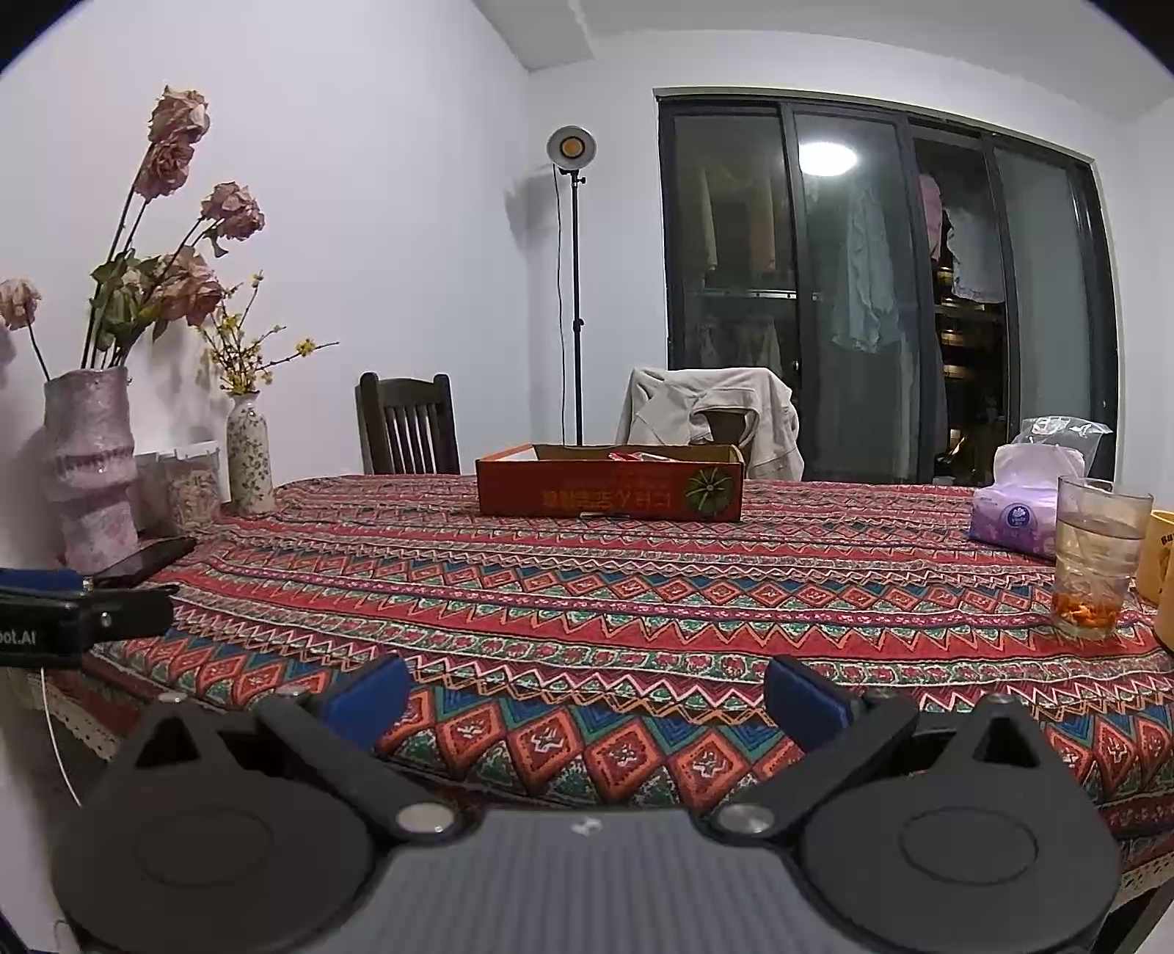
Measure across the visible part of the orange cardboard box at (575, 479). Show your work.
Physical span ≈ 32.2 cm
Endpoints: (477, 478), (741, 483)
Apparent span = √((741 − 477)² + (483 − 478)²) = 264 px
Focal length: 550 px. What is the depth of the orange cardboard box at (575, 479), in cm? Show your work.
Distance from the camera = focal length × physical span / apparent span = 550 × 32.2 / 264 = 67.1 cm
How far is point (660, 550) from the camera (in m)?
0.518
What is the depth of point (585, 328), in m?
2.161
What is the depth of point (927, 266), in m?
1.838
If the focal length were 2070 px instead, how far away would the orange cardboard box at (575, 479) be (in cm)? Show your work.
Distance from the camera = focal length × physical span / apparent span = 2070 × 32.2 / 264 = 252.5 cm
